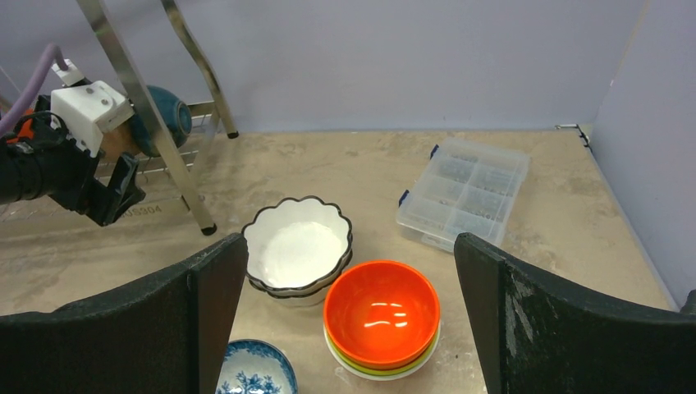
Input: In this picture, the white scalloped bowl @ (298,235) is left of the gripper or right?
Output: I'd say left.
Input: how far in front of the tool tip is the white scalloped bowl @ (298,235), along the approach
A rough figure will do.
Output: Around 19 centimeters forward.
